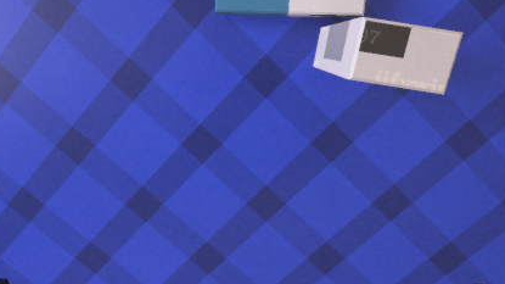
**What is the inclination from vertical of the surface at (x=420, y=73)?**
about 90°

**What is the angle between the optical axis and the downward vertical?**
about 14°

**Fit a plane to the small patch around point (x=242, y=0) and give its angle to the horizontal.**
about 0°

